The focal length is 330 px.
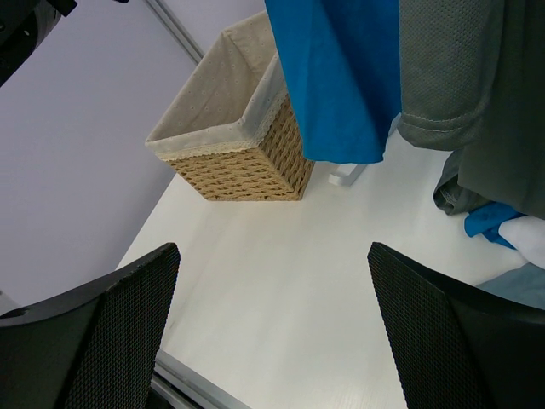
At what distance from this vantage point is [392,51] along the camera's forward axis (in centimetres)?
26.4

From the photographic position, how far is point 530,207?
1.009 ft

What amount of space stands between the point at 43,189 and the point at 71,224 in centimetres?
9.3

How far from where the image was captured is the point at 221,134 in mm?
485

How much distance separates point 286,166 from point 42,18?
1.295 ft

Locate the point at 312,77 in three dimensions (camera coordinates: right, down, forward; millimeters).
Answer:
(28, -101, 257)

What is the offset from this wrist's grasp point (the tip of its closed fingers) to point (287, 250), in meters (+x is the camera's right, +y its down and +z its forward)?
(0.020, 0.048, 0.377)

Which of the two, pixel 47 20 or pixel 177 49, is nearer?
pixel 47 20

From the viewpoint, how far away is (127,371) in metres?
0.100

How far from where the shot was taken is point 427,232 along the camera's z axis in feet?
1.380

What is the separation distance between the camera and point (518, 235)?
1.108ft

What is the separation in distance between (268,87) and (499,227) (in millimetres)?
350

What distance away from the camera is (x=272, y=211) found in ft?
1.952

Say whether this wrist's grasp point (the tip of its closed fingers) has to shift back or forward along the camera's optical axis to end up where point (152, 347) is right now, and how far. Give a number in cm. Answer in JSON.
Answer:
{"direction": "back", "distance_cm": 3.0}

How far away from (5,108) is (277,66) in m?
0.528

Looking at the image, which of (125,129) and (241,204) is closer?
(241,204)

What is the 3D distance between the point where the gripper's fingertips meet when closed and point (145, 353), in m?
0.064

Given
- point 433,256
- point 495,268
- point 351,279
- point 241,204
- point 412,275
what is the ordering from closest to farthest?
point 412,275 < point 495,268 < point 433,256 < point 351,279 < point 241,204

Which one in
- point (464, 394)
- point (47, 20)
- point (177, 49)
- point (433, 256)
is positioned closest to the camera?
point (464, 394)

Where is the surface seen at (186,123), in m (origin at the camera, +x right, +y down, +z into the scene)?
(-0.178, -0.167, 0.660)

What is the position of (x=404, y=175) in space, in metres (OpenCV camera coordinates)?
(0.188, -0.048, 0.488)

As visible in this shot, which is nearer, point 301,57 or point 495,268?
point 301,57

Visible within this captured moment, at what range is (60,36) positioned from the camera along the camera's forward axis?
68.1 centimetres

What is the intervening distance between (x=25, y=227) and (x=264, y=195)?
0.492m

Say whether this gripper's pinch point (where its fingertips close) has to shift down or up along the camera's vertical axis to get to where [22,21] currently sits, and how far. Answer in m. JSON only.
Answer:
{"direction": "up", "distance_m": 0.112}

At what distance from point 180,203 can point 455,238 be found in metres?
0.582

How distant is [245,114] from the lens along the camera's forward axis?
461mm
